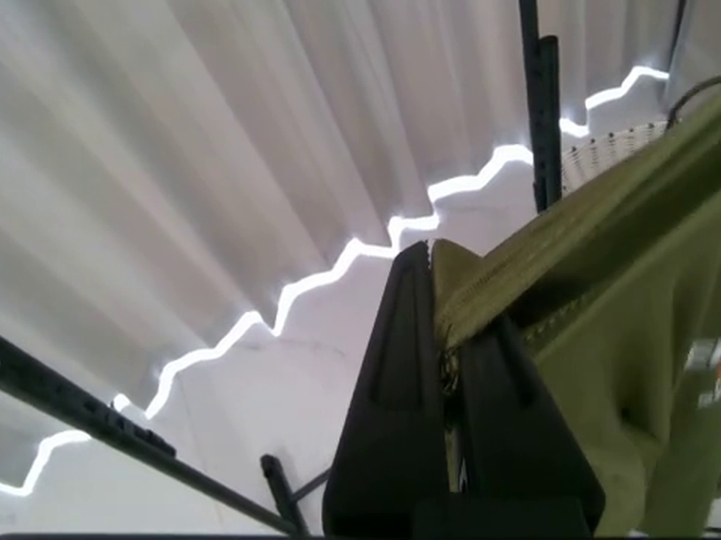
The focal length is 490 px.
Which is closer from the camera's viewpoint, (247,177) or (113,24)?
(113,24)

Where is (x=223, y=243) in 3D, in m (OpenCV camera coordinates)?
(-0.358, -0.070, 1.315)

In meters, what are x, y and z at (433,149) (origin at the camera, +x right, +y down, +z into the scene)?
(0.226, -0.366, 1.453)

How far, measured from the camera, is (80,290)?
1223 mm

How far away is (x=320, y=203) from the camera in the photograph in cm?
138.3

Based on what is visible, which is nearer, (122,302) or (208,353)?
(122,302)

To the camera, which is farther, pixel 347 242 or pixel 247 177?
pixel 347 242

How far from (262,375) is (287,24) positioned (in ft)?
2.93

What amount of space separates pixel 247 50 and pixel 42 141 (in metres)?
0.45

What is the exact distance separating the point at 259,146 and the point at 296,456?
76.1 centimetres

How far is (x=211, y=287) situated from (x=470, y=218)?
2.620 ft

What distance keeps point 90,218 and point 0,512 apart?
87.7 centimetres

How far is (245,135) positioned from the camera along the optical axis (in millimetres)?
1179

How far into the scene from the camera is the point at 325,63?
1.16 meters

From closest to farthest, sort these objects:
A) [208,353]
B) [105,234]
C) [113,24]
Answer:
[113,24]
[105,234]
[208,353]

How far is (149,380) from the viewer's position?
4.743 feet

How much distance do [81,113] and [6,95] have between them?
0.12 meters

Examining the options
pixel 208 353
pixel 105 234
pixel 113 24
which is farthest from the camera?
pixel 208 353

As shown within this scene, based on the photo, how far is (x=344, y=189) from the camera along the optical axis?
1.38 meters

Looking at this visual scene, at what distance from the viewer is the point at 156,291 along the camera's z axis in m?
1.31

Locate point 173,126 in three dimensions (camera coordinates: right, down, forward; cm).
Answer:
(-41.1, -31.9, 110.4)

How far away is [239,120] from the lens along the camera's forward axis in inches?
45.43

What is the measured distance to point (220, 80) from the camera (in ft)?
3.56
